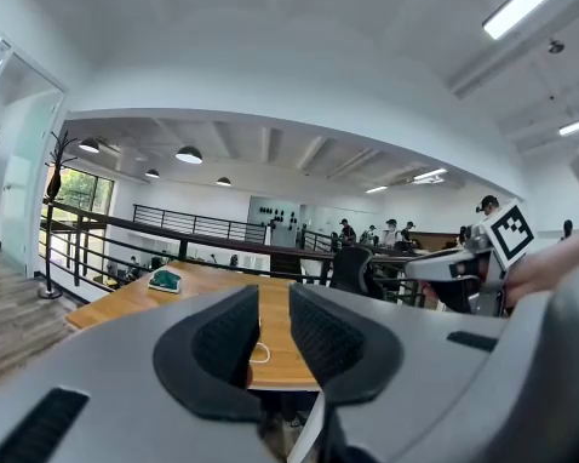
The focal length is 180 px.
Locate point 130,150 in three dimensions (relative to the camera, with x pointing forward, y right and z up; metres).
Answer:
(3.715, -4.519, 2.125)

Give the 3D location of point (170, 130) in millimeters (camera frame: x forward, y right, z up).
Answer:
(4105, -3473, 2851)

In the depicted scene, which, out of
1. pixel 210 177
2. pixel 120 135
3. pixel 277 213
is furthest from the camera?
pixel 277 213

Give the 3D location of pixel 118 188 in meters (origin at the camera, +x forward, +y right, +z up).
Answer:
(5.086, -6.486, 1.377)

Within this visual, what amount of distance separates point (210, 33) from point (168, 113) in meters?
1.155

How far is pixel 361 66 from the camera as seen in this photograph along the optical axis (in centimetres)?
153.6

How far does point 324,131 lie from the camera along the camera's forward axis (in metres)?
1.597

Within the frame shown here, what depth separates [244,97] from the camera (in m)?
1.373

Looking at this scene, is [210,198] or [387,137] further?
[210,198]

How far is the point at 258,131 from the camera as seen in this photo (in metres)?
4.589

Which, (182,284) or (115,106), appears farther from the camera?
(115,106)

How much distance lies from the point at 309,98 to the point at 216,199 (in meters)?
6.251

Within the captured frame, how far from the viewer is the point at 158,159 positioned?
5899mm

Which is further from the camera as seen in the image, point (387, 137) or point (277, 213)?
point (277, 213)

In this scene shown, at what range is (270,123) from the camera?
151.9 centimetres

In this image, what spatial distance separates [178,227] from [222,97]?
6.738m

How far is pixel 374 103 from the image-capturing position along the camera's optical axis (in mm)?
1594

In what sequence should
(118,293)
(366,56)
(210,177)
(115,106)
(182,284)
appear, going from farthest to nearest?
(210,177) > (366,56) > (115,106) > (182,284) > (118,293)

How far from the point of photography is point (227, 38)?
1263 mm

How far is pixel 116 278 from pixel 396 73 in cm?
399.8

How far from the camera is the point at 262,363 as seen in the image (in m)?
0.549

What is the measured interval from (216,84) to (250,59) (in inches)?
18.50

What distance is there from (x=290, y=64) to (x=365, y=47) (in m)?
1.136
